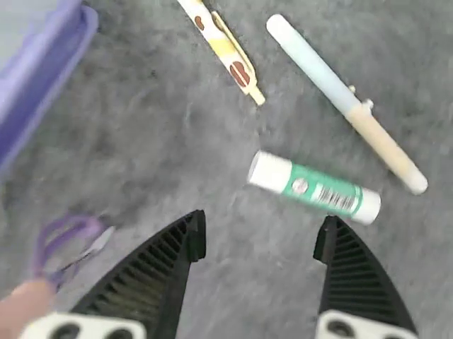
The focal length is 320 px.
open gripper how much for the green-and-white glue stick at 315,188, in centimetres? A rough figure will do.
2 cm
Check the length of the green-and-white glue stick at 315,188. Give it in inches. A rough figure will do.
4 in
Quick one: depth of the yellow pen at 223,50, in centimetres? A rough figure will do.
20 cm
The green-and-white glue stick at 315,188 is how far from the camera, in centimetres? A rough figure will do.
20 cm
